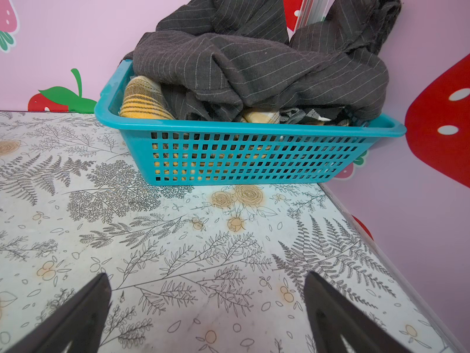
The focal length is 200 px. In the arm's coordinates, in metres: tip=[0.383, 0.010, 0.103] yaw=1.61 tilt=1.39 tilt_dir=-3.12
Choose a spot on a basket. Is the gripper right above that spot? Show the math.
Basket: pixel (184, 152)
Where the gripper would land: (192, 346)
Gap right in the image ≈ -0.021 m
Gap up in the image ≈ 0.139 m
Image right, in the arm's axes = (cos(yaw), sin(yaw)) = (cos(1.61), sin(1.61)) = (-0.039, 0.999)
Image up, in the arm's axes = (-sin(yaw), cos(yaw)) = (-0.999, -0.039)
Move = gap right × image right + gap up × image up = -0.021 × (-0.039, 0.999) + 0.139 × (-0.999, -0.039) = (-0.138, -0.026) m
New position = tip + move = (0.383, 0.010) + (-0.138, -0.026) = (0.245, -0.016) m
Length of the move = √((-0.138)² + (-0.026)²) = 0.140 m
Lined up (within 0.02 m)? 0.140 ≥ 0.02, so no
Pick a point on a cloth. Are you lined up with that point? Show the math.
Cloth: pixel (221, 59)
Where the gripper would land: (192, 346)
Gap right in the image ≈ 0.008 m
Gap up in the image ≈ 0.163 m
Image right, in the arm's axes = (cos(yaw), sin(yaw)) = (cos(1.61), sin(1.61)) = (-0.039, 0.999)
Image up, in the arm's axes = (-sin(yaw), cos(yaw)) = (-0.999, -0.039)
Move = gap right × image right + gap up × image up = 0.008 × (-0.039, 0.999) + 0.163 × (-0.999, -0.039) = (-0.163, 0.002) m
New position = tip + move = (0.383, 0.010) + (-0.163, 0.002) = (0.220, 0.012) m
Length of the move = √((-0.163)² + 0.002²) = 0.163 m
Lined up (within 0.02 m)? 0.163 ≥ 0.02, so no
